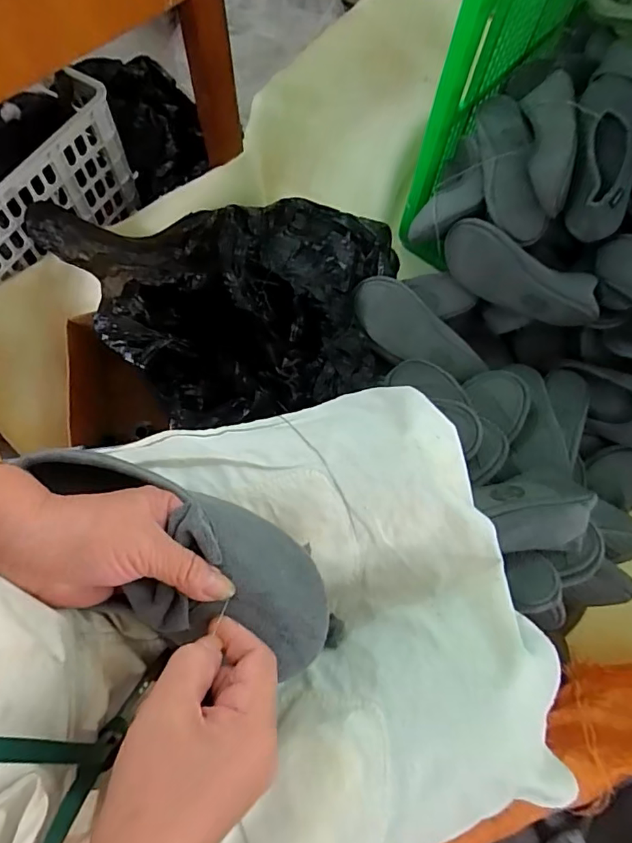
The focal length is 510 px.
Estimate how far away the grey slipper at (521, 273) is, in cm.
75.2
